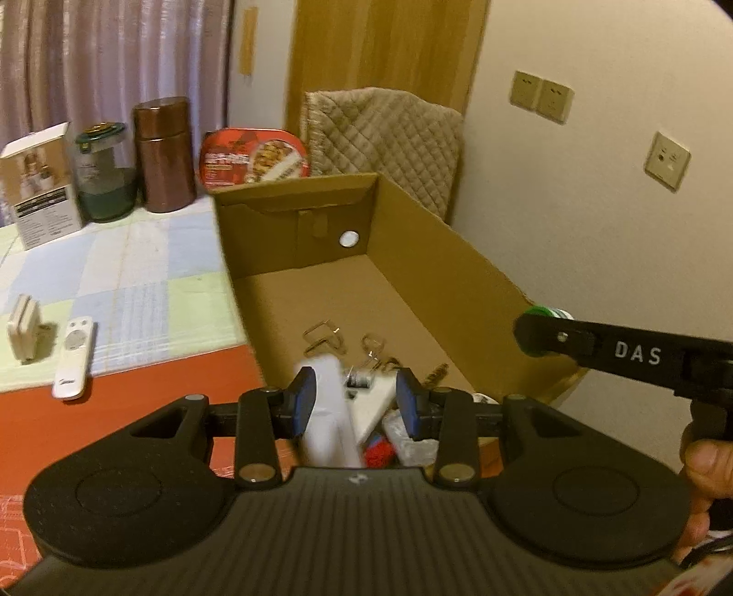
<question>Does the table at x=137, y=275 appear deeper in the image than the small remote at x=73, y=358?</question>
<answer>Yes</answer>
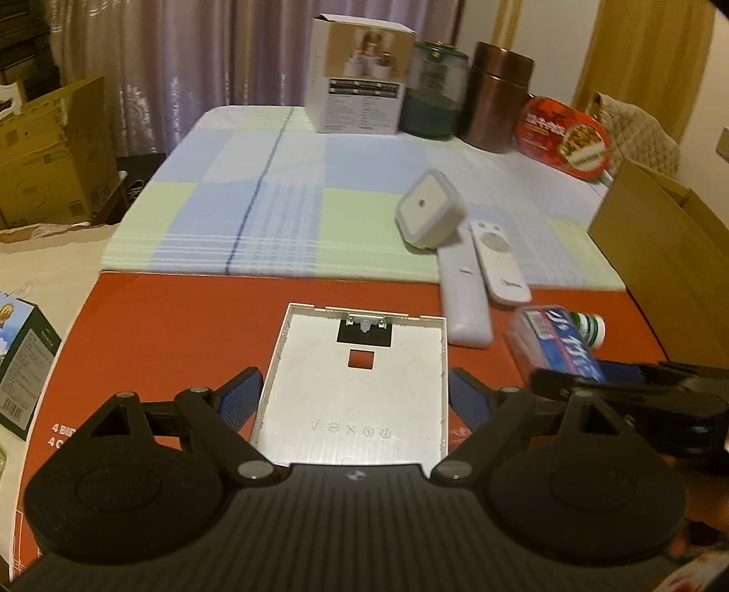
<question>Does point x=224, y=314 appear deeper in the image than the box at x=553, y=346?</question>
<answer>Yes</answer>
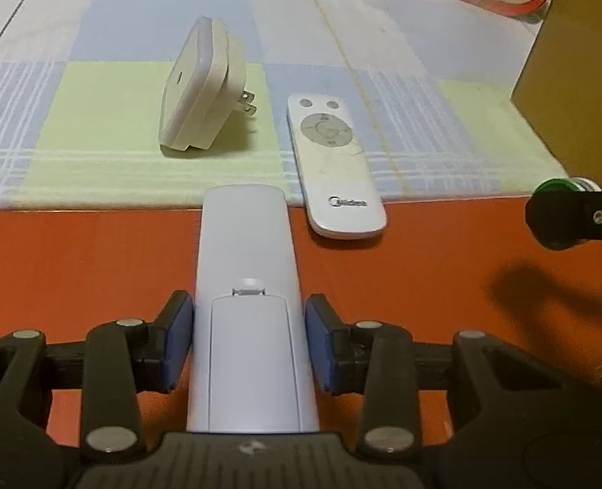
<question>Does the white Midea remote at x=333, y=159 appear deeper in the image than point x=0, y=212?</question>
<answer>Yes</answer>
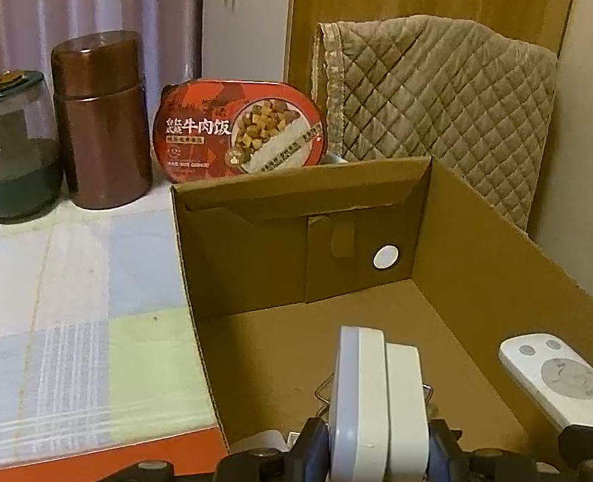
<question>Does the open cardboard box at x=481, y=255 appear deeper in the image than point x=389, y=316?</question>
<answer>No</answer>
